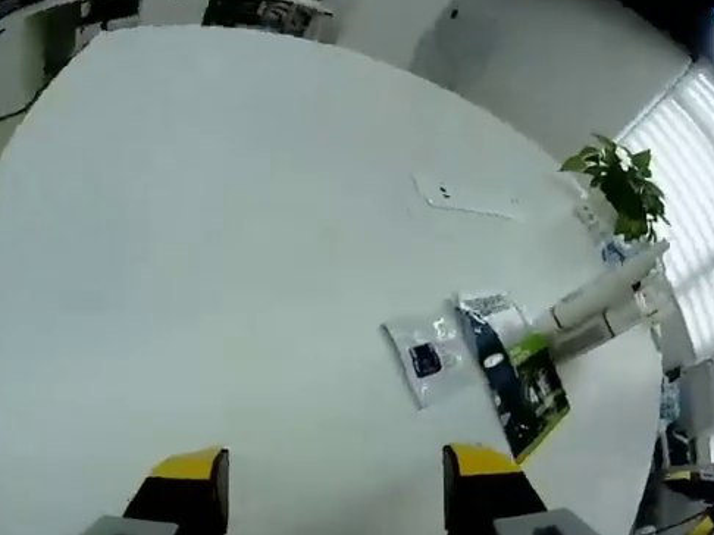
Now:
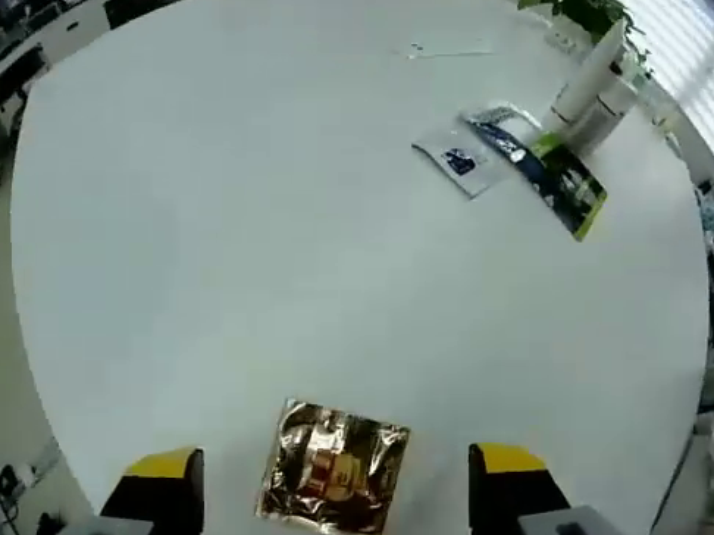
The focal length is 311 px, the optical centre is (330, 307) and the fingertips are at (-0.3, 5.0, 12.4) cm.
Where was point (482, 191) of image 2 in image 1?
[435, 402]
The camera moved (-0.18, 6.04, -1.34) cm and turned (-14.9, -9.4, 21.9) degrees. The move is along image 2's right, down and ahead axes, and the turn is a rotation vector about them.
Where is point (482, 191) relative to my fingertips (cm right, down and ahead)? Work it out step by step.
Match in image 1: (435, 402)
Lens distortion: too large to triangulate
Depth ≈ 18.6 cm
Right of the camera ≈ 10.5 cm
Down from the camera ≈ -8.0 cm
From the fingertips = (right, down, depth) - fingertips = (10.5, -8.0, 18.6) - (-0.3, 5.0, 12.4) = (10.8, -13.0, 6.2) cm
Between the fingers? no
